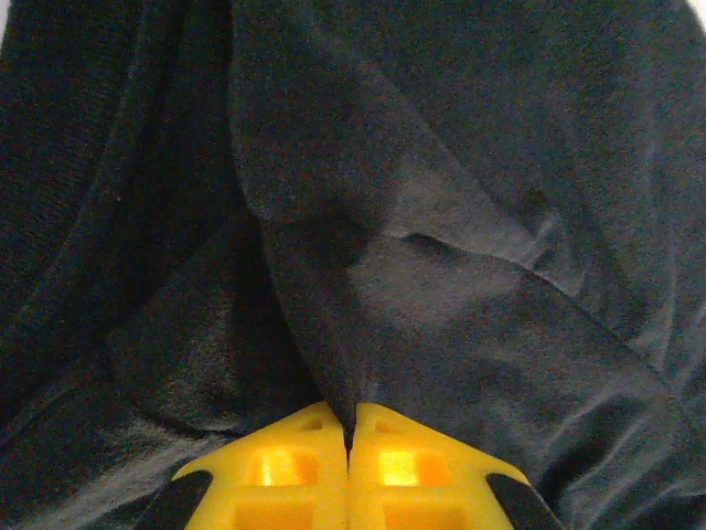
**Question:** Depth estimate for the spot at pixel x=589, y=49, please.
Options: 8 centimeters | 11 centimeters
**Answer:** 11 centimeters

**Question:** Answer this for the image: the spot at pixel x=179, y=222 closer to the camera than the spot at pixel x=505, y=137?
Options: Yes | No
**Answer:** Yes

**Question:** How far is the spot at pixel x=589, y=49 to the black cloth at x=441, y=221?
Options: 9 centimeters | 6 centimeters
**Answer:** 6 centimeters

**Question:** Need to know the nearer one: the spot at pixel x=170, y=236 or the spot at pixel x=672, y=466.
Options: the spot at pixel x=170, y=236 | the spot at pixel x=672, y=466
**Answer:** the spot at pixel x=170, y=236

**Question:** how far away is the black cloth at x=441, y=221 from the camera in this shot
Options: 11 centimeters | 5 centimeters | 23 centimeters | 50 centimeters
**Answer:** 11 centimeters

